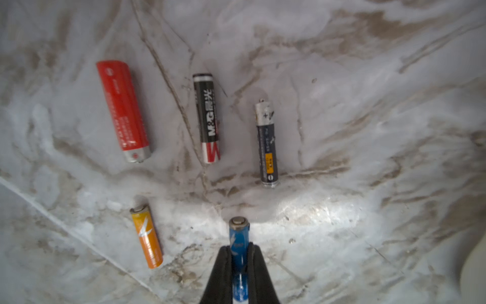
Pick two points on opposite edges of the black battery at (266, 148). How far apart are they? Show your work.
Physical size ≈ 4.2 cm
Edges: (263, 99), (270, 186)
Apparent size = √((270 − 263)² + (186 − 99)²) = 87 px
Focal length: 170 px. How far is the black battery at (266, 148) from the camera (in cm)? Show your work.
Depth = focal length × physical size ÷ apparent size = 170 × 4.2 ÷ 87 = 8.2 cm
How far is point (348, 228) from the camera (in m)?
0.104
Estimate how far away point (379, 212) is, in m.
0.098
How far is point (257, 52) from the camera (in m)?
0.083
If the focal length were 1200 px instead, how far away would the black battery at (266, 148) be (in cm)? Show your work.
Depth = focal length × physical size ÷ apparent size = 1200 × 4.2 ÷ 87 = 57.9 cm
